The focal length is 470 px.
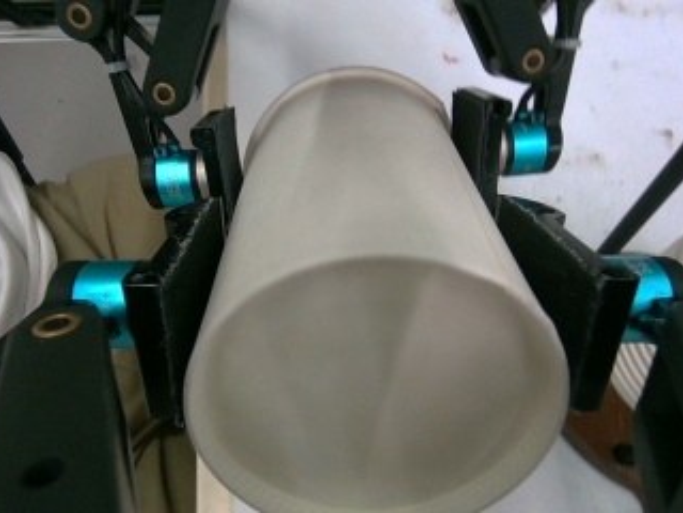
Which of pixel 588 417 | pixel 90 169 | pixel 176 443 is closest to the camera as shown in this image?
pixel 588 417

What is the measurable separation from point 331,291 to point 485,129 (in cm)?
7.5

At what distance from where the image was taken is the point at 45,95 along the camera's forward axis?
3.534ft

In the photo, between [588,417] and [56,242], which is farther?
[56,242]

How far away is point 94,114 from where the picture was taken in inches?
41.52

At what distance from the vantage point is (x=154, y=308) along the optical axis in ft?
0.23

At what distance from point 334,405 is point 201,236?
0.04 m

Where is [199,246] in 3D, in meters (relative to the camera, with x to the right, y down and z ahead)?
(-0.026, -0.002, 0.085)

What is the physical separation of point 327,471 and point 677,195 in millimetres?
266

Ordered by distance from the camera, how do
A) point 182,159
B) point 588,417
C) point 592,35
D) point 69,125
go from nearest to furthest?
point 182,159 → point 588,417 → point 592,35 → point 69,125

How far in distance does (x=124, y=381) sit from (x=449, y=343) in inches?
11.06

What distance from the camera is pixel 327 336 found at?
0.06 m

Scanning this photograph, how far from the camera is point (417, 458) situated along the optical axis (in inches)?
3.06

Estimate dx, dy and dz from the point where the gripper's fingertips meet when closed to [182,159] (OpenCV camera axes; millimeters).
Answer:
(-45, -31, 4)

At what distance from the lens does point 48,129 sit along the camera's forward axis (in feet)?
3.38

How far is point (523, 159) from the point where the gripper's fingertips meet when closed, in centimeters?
5.2

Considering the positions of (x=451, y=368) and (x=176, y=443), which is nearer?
(x=451, y=368)

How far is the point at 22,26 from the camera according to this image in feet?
3.69

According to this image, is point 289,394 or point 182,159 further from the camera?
point 182,159

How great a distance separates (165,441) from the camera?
0.955 ft

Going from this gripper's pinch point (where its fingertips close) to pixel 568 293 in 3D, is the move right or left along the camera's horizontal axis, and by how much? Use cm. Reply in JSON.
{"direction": "right", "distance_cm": 3.4}

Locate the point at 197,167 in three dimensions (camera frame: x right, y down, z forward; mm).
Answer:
(-37, -22, 116)

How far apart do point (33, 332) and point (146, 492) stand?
25.0 centimetres

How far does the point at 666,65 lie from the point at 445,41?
14.3 cm

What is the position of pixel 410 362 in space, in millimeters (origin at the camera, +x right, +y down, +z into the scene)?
(10, 15, 67)

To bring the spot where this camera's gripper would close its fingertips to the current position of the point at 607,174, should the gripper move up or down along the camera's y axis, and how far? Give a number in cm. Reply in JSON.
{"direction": "up", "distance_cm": 5.2}

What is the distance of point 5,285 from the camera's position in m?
0.25
